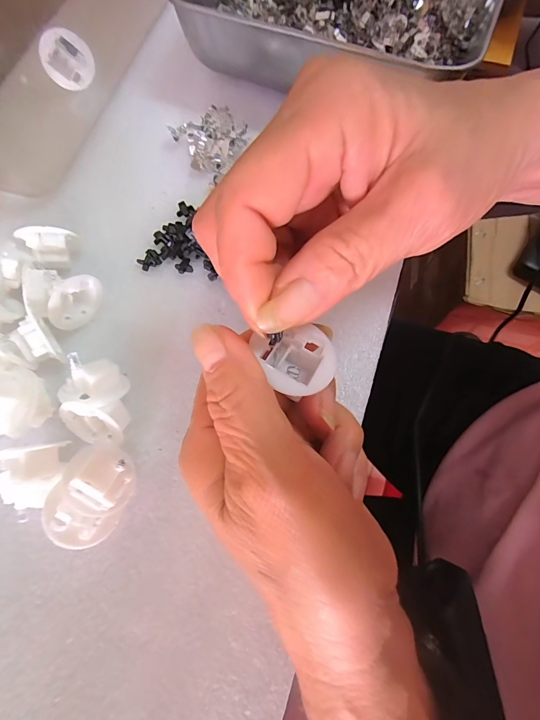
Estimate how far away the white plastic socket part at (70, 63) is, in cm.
25.7
